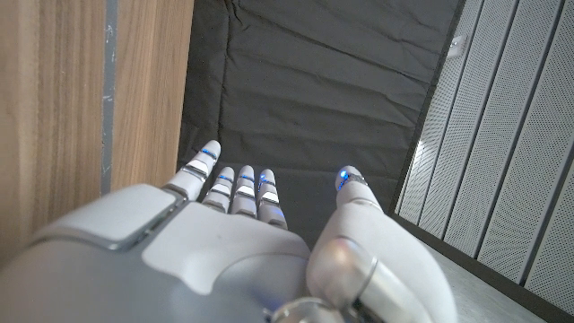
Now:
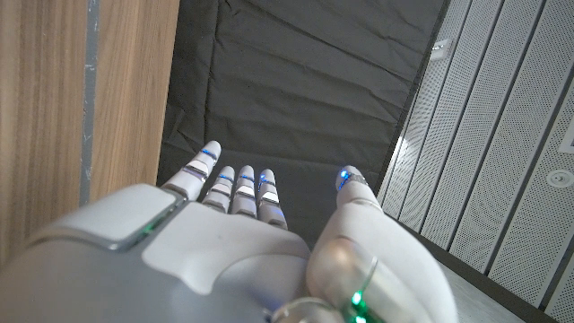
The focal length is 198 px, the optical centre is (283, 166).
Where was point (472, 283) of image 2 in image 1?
[505, 294]
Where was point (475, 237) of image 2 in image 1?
[505, 245]
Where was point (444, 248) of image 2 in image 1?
[471, 255]
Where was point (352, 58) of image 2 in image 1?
[365, 64]
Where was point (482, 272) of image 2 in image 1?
[516, 282]
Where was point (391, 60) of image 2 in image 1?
[406, 63]
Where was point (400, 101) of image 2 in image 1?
[417, 104]
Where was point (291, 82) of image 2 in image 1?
[304, 92]
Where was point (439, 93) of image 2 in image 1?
[456, 92]
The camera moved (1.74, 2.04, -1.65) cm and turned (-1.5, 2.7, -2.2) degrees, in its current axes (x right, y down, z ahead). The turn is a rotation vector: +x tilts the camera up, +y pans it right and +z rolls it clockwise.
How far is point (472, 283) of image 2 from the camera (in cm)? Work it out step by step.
Match in image 1: (505, 294)
Lens distortion: small, but non-square pixels can throw off triangulation
Estimated depth ≈ 110.3 cm
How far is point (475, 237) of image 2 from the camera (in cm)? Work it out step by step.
Match in image 1: (505, 245)
Lens distortion: small
Without the rotation = (505, 245) rotated by (1.5, -2.7, 2.2) degrees = (480, 243)
Disparity in y = 243 - 237 = 6 px, too small to triangulate
Estimated depth ≈ 112.6 cm
